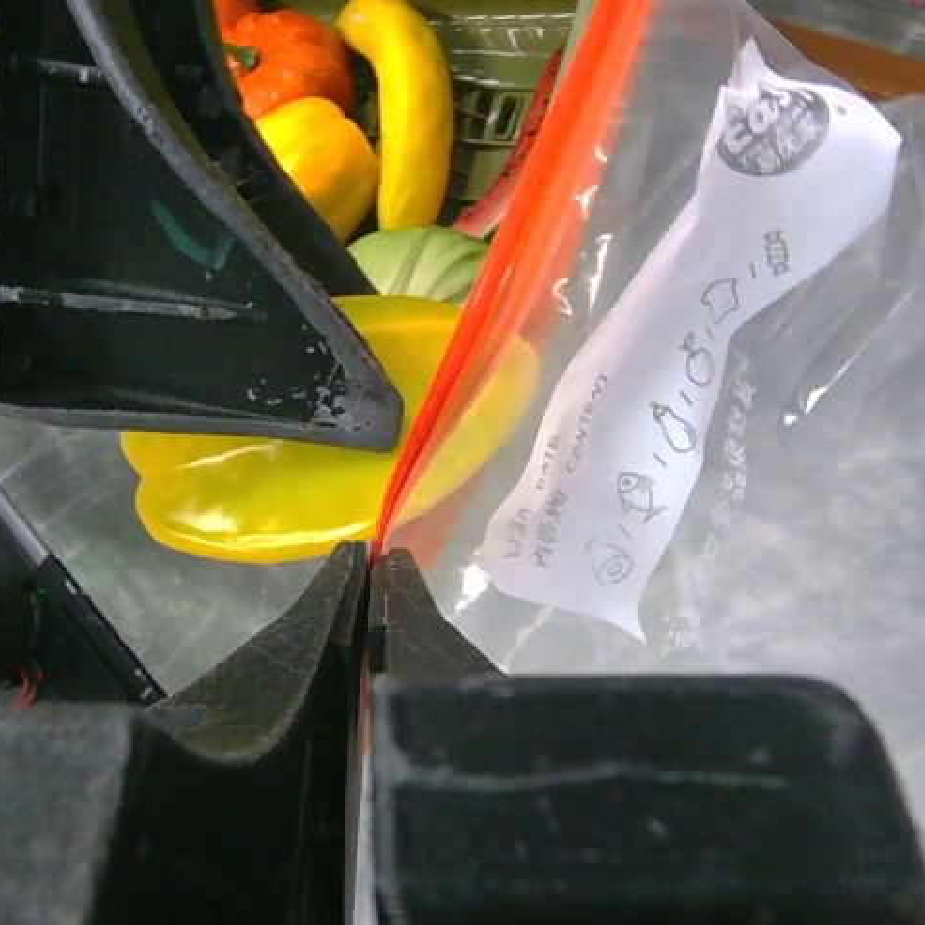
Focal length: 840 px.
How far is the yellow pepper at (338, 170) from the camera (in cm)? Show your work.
Physical span ≈ 6.3 cm
Endpoints: (288, 103), (369, 211)
Span in pixels = sqrt((369 - 288)^2 + (211 - 103)^2) = 135 px
Depth = focal length * physical span / span in pixels = 840 * 6.3 / 135 = 39.2 cm
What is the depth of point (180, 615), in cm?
46.7
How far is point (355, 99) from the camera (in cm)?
45.3
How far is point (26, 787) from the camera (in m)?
0.031
